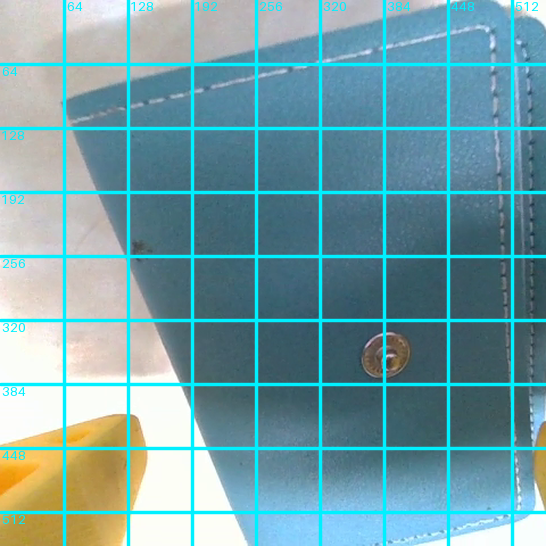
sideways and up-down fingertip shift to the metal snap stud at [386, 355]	Right by 0.8 centimeters; up by 2.4 centimeters
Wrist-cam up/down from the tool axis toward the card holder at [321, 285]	Up
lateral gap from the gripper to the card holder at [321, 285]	Left by 0.3 centimeters
